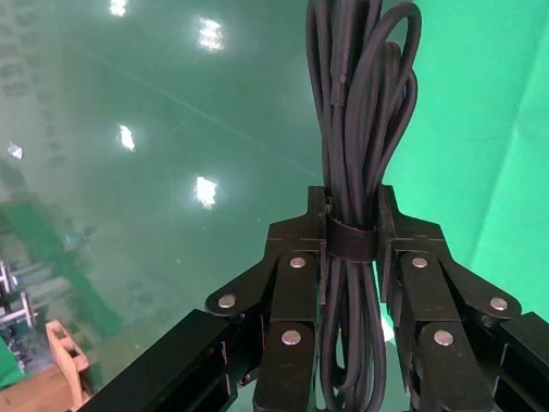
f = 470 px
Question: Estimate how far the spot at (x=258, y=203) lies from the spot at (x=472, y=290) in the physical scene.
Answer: They're about 52.6 cm apart.

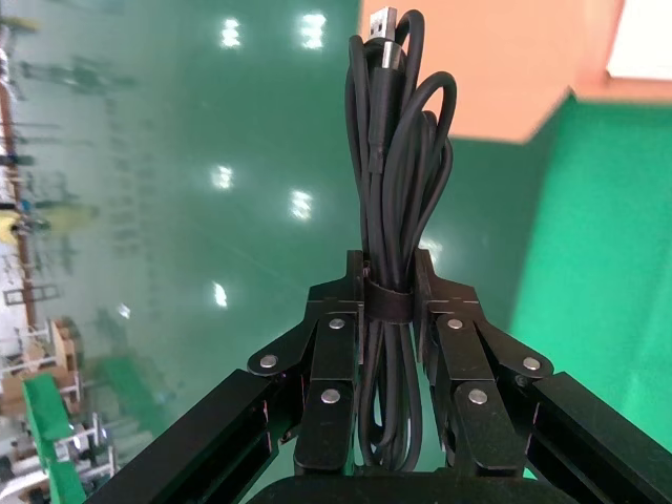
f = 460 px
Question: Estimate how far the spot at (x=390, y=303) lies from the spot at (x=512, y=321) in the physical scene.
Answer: They're about 34.0 cm apart.

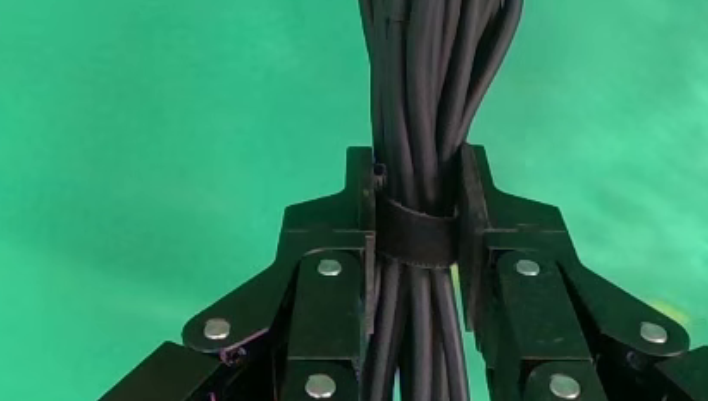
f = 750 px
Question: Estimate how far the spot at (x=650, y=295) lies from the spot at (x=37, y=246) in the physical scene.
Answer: They're about 20.0 cm apart.

